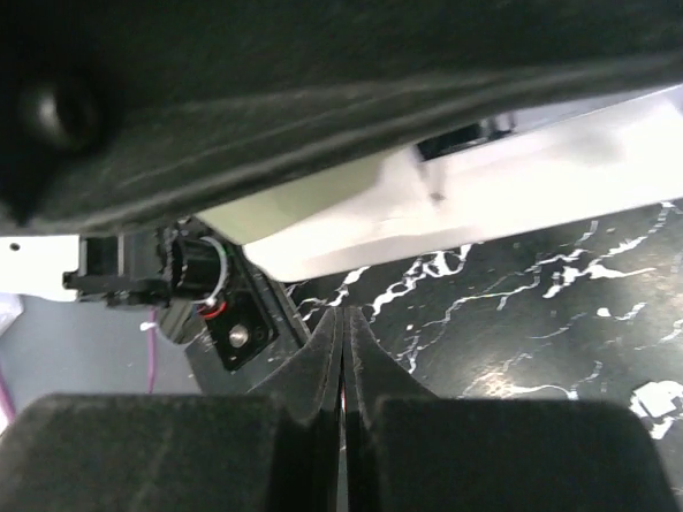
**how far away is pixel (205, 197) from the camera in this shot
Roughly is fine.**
~4cm

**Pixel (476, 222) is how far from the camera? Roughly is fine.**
~8cm

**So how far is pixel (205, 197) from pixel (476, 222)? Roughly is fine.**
~5cm

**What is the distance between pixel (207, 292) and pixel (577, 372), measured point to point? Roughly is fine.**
~32cm

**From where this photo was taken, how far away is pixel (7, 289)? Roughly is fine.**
~31cm

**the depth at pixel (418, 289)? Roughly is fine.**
~35cm

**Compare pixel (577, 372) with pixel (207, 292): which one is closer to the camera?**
Pixel (577, 372)

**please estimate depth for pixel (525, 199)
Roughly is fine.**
~7cm

